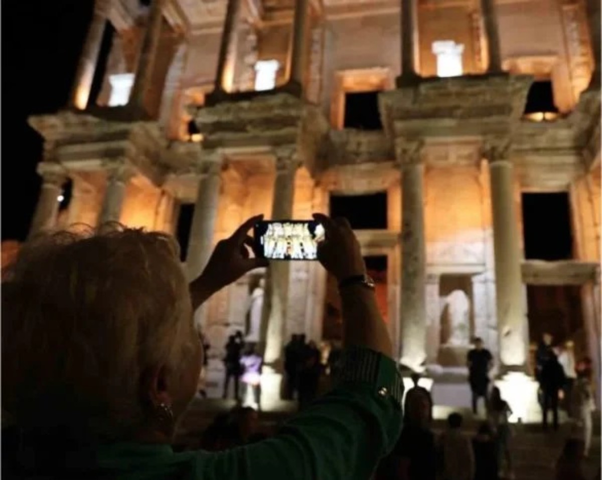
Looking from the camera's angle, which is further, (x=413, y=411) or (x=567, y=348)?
(x=567, y=348)

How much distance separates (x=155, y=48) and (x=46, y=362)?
894 inches

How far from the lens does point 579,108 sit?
17.5 metres

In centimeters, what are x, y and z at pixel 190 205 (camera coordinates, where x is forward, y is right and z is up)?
(2358, -448, 139)

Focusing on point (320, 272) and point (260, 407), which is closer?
point (260, 407)

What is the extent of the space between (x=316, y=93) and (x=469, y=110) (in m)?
7.06

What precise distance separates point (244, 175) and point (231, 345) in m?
8.16

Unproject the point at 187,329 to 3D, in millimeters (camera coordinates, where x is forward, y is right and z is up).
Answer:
(1427, -278, -221)

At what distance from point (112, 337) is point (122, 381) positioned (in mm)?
99

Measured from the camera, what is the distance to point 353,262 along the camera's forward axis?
1747 millimetres

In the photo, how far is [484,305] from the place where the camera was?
18625 mm

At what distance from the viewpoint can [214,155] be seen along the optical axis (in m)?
19.1

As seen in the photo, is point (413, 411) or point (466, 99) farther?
point (466, 99)

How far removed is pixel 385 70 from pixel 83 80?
1151cm

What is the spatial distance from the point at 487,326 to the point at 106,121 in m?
14.6

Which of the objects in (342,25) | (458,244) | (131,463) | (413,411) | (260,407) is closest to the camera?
(131,463)

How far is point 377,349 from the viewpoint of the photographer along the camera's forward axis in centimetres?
149

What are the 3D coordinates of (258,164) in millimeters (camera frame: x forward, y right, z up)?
(21141, -1539, 2758)

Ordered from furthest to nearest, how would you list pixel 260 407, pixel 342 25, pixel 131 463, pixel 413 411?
pixel 342 25
pixel 260 407
pixel 413 411
pixel 131 463

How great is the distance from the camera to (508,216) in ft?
53.4

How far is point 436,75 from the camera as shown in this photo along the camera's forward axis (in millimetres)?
20047

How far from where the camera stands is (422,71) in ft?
72.7

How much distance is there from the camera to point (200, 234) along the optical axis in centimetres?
1834
